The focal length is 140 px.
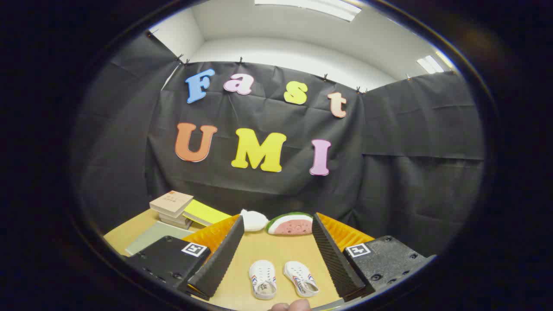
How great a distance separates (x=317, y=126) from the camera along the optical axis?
102.1 centimetres

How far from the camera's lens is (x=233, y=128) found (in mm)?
900

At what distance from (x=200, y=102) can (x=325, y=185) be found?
1.210 metres

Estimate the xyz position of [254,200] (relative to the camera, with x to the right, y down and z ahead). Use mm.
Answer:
(-178, 332, 912)

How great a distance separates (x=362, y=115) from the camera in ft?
3.613

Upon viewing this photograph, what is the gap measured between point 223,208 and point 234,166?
0.358m

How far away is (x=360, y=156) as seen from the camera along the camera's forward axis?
106.6 cm

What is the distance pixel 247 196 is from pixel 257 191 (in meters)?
0.075

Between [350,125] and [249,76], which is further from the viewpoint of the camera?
[350,125]

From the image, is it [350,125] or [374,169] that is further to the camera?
[350,125]

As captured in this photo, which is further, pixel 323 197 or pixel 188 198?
pixel 323 197

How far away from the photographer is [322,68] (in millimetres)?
1044

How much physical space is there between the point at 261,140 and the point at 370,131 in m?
0.932

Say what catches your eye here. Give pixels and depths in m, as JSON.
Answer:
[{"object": "smooth tan table", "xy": [276, 249], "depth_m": 0.505}, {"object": "watermelon slice", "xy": [290, 224], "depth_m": 0.662}, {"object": "yellow-green folder", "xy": [206, 214], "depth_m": 0.580}]

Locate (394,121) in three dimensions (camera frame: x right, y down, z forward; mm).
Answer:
(890, -336, 766)

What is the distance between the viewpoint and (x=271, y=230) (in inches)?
25.44

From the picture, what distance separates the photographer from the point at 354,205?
3.369 feet

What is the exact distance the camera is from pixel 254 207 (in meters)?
0.909
